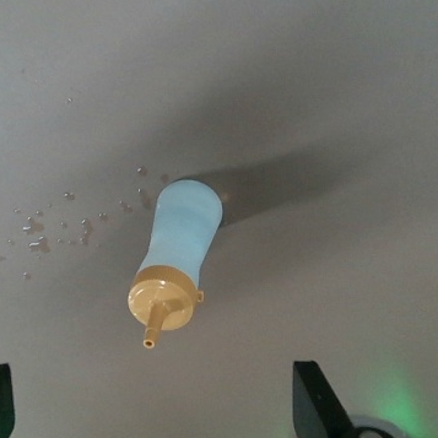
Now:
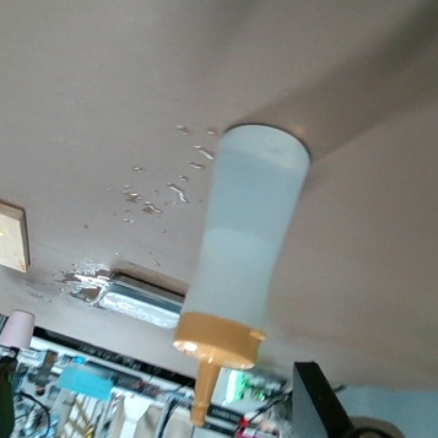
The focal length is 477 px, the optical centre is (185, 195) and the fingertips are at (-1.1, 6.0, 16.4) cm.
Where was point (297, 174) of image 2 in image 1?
[212, 226]
